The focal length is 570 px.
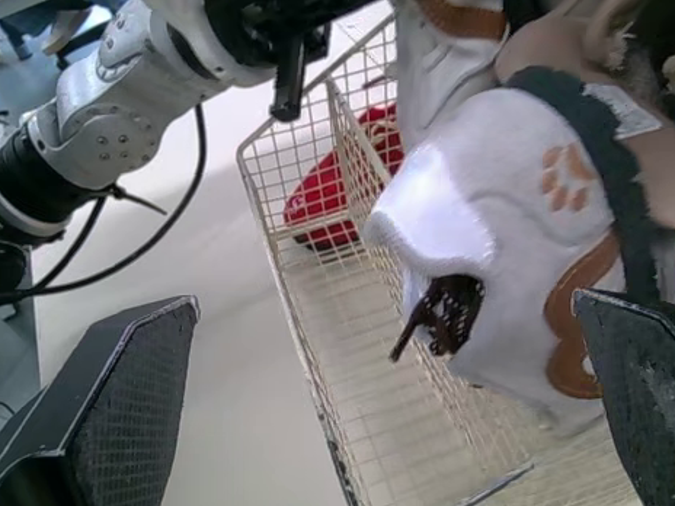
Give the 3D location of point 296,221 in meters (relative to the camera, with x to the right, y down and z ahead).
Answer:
(-0.031, -0.023, 0.428)

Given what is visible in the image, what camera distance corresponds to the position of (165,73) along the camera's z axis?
0.987ft

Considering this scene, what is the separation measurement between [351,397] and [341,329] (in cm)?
5.5

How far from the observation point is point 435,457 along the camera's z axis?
0.32 m

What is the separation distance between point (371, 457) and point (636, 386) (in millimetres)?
267

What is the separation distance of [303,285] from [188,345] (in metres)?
0.32

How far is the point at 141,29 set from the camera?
29.0cm

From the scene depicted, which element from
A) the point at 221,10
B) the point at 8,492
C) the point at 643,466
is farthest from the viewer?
the point at 221,10

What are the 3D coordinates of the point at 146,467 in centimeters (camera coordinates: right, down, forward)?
(-2.6, 2.9, 7.6)

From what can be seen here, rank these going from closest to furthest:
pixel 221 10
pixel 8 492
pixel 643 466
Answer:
pixel 8 492 < pixel 643 466 < pixel 221 10

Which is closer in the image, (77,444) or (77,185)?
(77,444)

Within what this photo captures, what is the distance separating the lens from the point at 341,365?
14.72 inches

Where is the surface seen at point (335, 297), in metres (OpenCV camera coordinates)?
(-0.002, 0.032, 0.414)

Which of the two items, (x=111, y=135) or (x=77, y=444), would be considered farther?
(x=111, y=135)

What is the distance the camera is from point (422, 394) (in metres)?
0.35

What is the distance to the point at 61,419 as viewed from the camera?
0.06 m

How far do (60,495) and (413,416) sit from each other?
0.988 feet

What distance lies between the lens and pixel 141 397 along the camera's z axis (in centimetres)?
7.7

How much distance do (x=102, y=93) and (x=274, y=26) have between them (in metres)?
0.10

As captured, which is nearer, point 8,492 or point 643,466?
point 8,492

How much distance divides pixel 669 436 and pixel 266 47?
0.809 feet

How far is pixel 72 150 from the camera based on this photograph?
320 millimetres

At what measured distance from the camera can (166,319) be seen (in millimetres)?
91
